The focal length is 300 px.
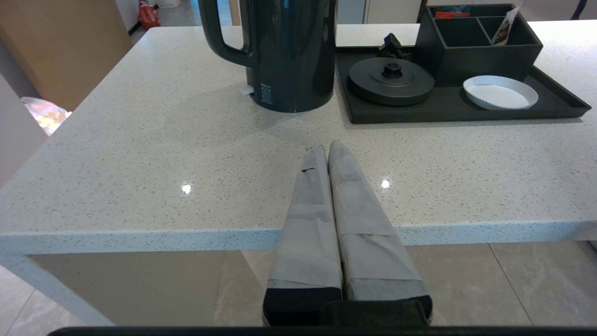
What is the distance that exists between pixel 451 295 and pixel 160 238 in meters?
1.12

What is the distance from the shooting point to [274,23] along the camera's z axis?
0.38 metres

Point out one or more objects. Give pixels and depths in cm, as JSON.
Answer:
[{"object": "kettle", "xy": [289, 51], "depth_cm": 40.5}]

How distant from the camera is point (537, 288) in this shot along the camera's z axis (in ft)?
3.68

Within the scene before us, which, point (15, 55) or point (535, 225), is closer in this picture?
point (535, 225)

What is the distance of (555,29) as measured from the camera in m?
0.71

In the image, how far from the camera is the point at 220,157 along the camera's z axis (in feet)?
1.28

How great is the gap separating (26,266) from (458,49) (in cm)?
66.7

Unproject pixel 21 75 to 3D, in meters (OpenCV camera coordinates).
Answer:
(-1.488, -0.520, 1.594)

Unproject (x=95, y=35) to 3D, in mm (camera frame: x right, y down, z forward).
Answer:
(-1467, -987, 2140)

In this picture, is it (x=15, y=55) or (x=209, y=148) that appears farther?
(x=15, y=55)

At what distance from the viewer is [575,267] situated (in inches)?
46.42

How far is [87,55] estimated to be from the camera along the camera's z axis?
2033 mm

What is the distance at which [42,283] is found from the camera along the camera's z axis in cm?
38.2

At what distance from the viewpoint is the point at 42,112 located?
1.62 metres

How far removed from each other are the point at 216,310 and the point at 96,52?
206.8cm

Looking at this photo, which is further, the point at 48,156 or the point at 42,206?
the point at 48,156

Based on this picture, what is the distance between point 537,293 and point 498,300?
15.6cm
